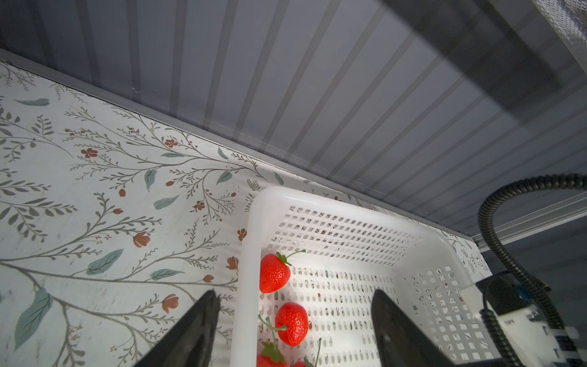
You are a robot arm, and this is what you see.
Question: The white basket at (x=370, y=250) right of the gripper? Write 1 for yes and 0 for no.
Answer: 1

Question: Tell me the distance from the viewpoint to the white basket. Give it in cm. Round it. Use a full sentence.
Answer: The distance between the camera and the white basket comes out to 33 centimeters.

Question: how far left right up down to get on the strawberry at (x=292, y=315)
Give it in cm. Round it. Use a full sentence.
Answer: The planar move that aligns the end effector with the strawberry at (x=292, y=315) is 0 centimeters left and 14 centimeters down.

Question: Let me know the depth of the strawberry at (x=292, y=315). Give it in cm. Round it. Use a full sentence.
Answer: From the lens, the strawberry at (x=292, y=315) is about 23 centimeters away.

